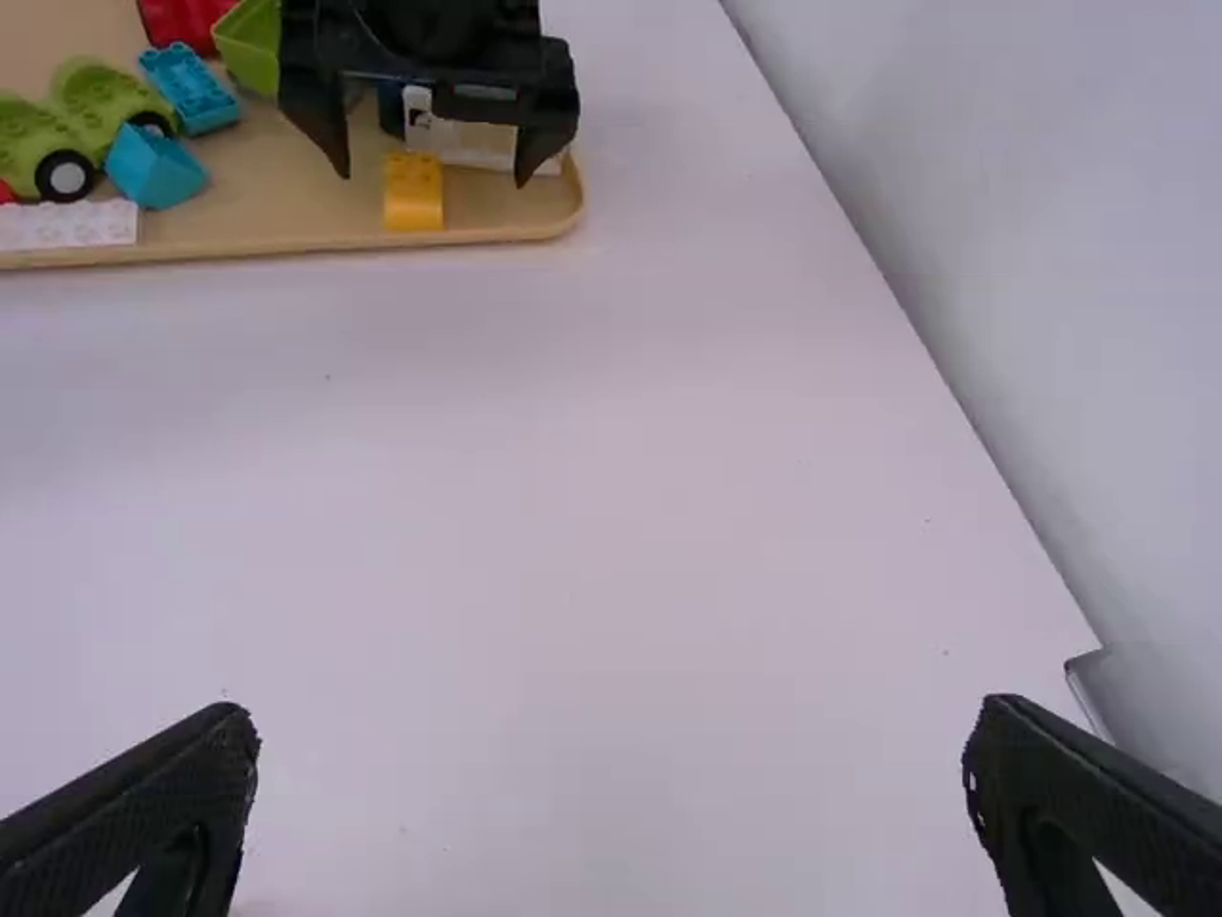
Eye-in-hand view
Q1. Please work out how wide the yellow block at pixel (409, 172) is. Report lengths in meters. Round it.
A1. roughly 0.03 m

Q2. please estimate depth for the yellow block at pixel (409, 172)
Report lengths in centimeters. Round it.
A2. roughly 43 cm

